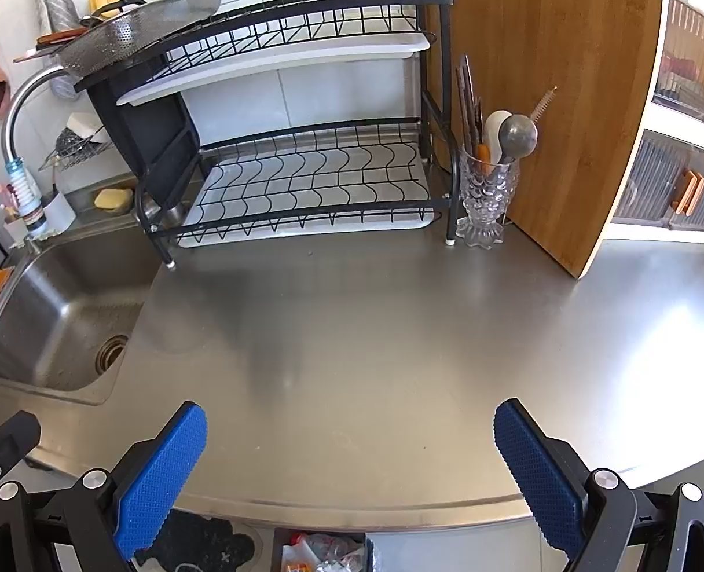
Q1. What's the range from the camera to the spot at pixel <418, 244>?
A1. Maybe 46.2 cm.

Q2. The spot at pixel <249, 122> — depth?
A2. Roughly 57.8 cm from the viewpoint.

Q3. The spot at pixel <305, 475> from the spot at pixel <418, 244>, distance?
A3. It comes to 31.3 cm.

